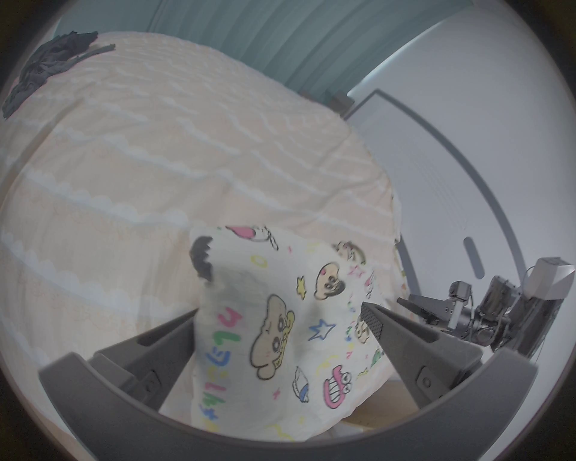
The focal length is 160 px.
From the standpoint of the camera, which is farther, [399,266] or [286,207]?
[399,266]

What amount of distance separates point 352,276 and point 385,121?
105.6 cm

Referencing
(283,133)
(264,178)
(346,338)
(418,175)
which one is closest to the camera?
(346,338)

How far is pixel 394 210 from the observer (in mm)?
431

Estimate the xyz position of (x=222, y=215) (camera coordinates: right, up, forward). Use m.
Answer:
(-0.073, 0.017, 0.166)

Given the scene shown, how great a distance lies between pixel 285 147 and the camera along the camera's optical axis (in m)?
0.317

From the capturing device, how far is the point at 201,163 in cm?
17.7

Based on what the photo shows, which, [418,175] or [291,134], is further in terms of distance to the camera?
[418,175]

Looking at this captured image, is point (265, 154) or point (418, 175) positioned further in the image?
point (418, 175)

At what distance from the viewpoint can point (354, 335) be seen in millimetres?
150

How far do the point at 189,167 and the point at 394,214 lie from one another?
52.7 centimetres

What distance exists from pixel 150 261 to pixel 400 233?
0.785 meters

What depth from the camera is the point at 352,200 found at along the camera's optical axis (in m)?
0.346

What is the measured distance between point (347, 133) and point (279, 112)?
261mm

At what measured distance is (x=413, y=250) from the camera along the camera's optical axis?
530mm

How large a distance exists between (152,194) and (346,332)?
250 millimetres

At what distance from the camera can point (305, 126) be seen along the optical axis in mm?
440

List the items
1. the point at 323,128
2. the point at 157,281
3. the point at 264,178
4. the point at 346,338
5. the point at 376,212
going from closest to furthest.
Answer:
the point at 157,281 → the point at 346,338 → the point at 264,178 → the point at 376,212 → the point at 323,128

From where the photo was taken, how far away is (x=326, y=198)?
0.308 meters

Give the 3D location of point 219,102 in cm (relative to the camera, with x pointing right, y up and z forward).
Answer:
(-15.0, 28.2, 26.6)

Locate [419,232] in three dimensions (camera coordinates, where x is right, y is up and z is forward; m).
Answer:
(0.544, -0.010, 0.524)

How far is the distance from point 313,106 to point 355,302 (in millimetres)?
804

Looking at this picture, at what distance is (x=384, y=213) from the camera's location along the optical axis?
406 millimetres
